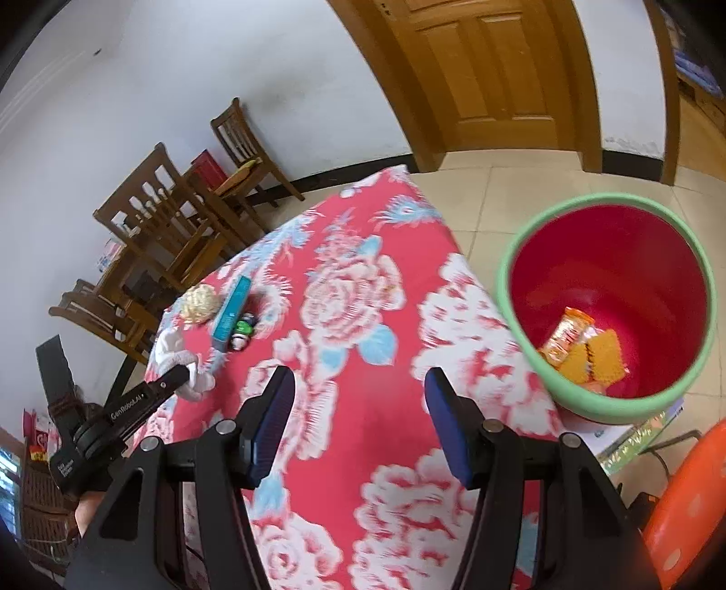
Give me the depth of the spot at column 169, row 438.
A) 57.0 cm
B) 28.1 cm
B
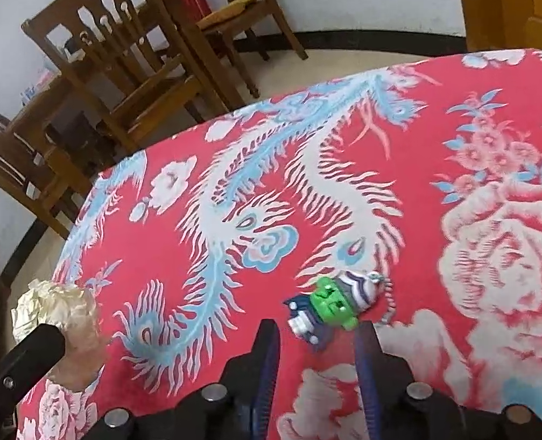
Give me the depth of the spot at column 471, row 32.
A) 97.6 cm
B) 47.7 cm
A
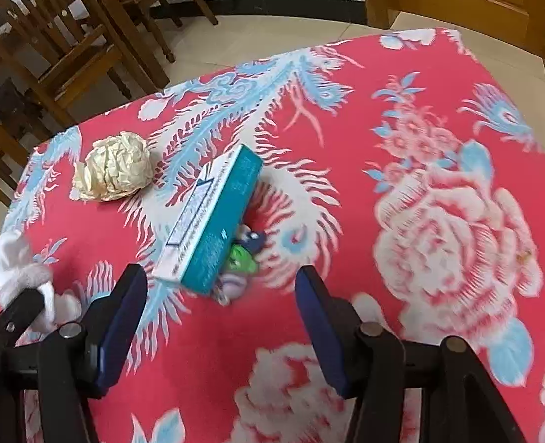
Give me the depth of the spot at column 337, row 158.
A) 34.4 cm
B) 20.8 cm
B
